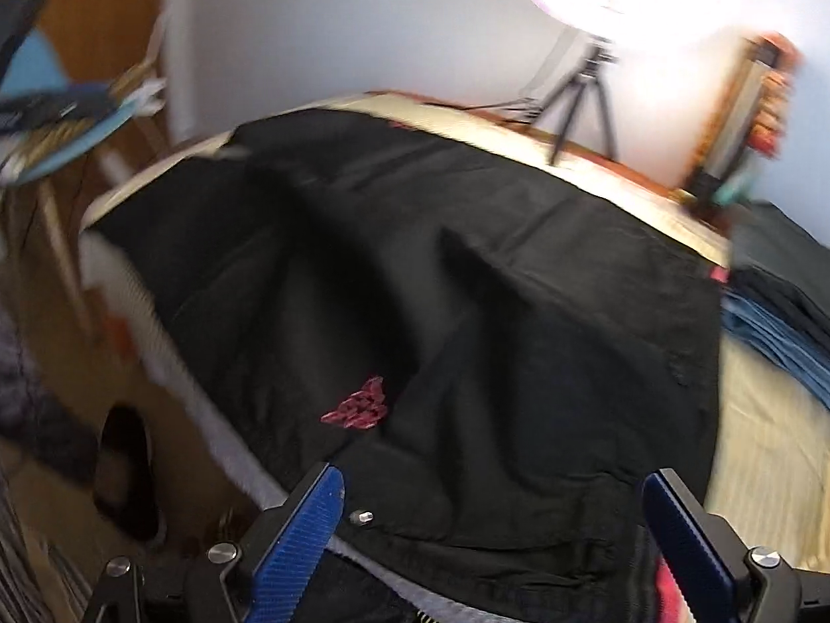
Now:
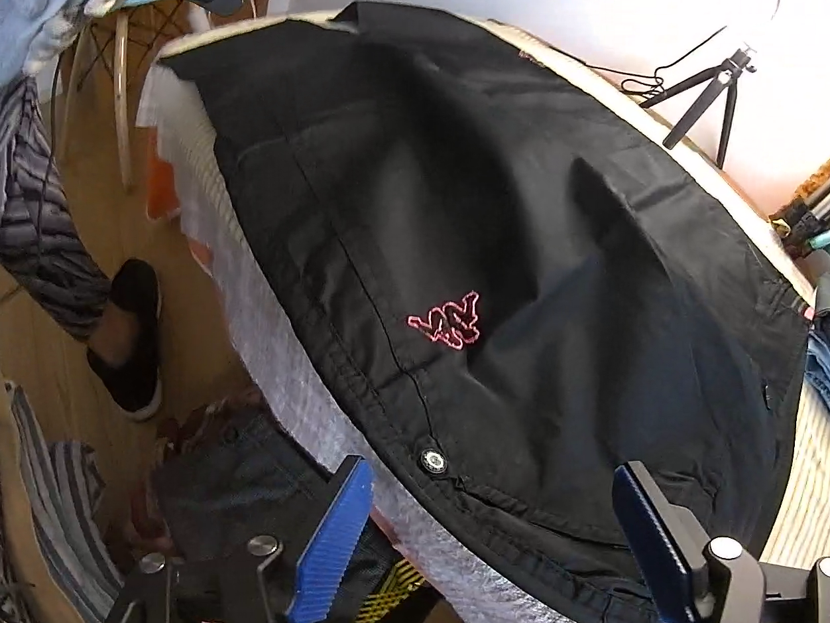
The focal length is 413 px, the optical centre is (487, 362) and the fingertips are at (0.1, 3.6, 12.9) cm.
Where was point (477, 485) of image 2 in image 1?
[400, 527]
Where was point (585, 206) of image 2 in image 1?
[454, 269]
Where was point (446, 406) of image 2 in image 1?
[365, 475]
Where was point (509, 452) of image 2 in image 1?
[425, 496]
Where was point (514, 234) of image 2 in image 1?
[396, 317]
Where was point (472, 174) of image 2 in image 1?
[353, 276]
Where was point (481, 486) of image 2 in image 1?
[403, 527]
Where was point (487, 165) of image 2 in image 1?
[363, 264]
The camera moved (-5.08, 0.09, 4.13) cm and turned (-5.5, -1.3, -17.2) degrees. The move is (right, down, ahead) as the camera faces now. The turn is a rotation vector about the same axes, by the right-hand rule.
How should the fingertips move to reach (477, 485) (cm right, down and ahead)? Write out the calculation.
Match in image 1: (400, 527)
Lens distortion: too large to triangulate
Depth: about 13.9 cm
Right of the camera: about -0.3 cm
Down from the camera: about 4.3 cm
From the fingertips = (right, down, depth) - fingertips = (-0.3, 4.3, 13.9) - (0.1, 3.6, 12.9) = (-0.4, 0.7, 1.0) cm
Between the fingers? maybe
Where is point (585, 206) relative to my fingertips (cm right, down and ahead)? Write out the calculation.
Match in image 1: (454, 269)
Lens distortion: too large to triangulate
Depth: about 23.4 cm
Right of the camera: about 6.0 cm
Down from the camera: about -9.5 cm
From the fingertips = (right, down, depth) - fingertips = (6.0, -9.5, 23.4) - (0.1, 3.6, 12.9) = (5.9, -13.1, 10.5) cm
Between the fingers? no
